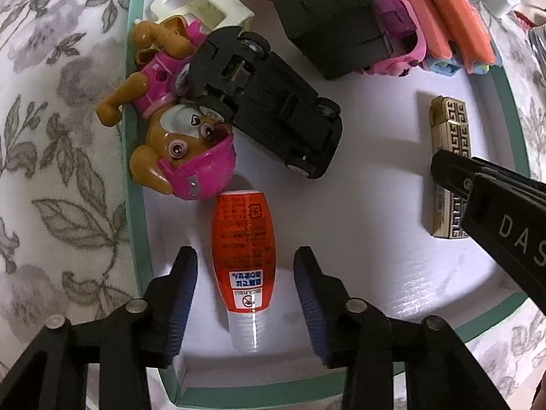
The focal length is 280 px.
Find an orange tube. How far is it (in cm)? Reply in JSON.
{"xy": [244, 247], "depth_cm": 11.2}
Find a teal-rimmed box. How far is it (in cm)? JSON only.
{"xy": [134, 162], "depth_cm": 10.5}
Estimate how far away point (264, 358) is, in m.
0.127
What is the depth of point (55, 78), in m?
0.146
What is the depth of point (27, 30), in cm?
15.1
